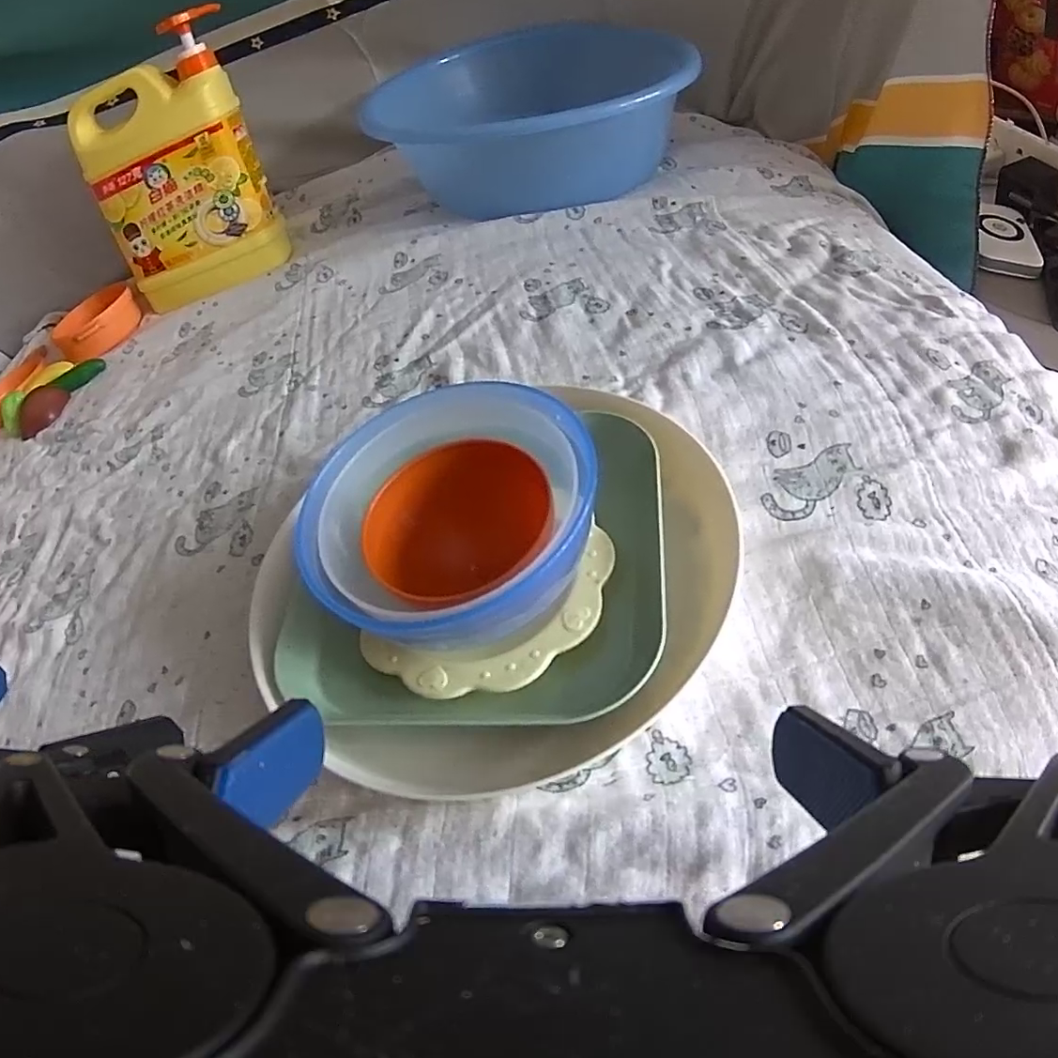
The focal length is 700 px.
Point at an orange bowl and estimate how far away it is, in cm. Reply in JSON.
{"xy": [459, 524], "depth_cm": 24.2}
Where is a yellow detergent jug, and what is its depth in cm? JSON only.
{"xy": [177, 195], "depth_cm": 47.1}
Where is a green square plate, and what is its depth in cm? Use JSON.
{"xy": [628, 646], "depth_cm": 22.0}
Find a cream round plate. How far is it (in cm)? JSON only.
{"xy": [694, 524], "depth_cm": 24.3}
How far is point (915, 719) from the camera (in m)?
0.195
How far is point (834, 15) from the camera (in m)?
0.468
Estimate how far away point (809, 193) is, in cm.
45.1
